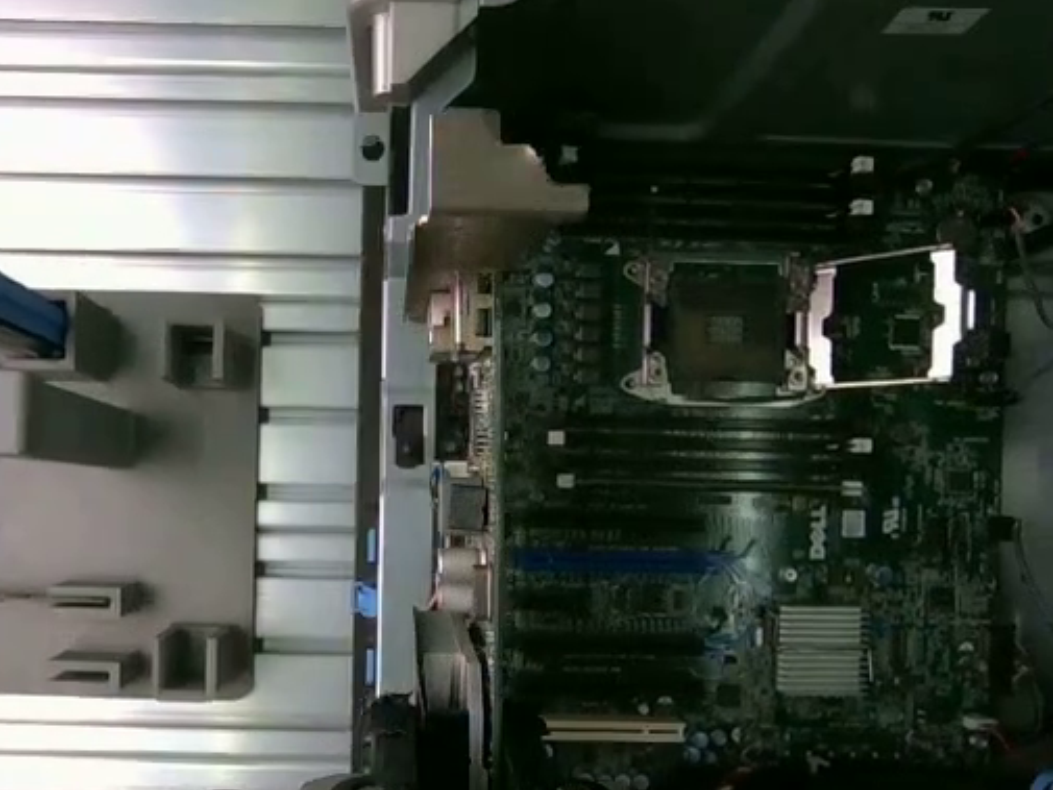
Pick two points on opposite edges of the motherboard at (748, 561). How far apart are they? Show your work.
Physical span ~ 25.7 cm
Endpoints: (735, 246), (757, 762)
Span in the image = sqrt((757 - 735)**2 + (762 - 246)**2) = 516 px
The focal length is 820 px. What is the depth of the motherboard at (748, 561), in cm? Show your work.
Depth = focal length * physical span / span in the image = 820 * 25.7 / 516 = 40.8 cm
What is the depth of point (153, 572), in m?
0.418
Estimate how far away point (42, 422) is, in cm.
29.2
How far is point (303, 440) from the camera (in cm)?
42.3
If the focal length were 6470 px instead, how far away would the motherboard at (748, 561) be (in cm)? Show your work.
Depth = focal length * physical span / span in the image = 6470 * 25.7 / 516 = 322.2 cm
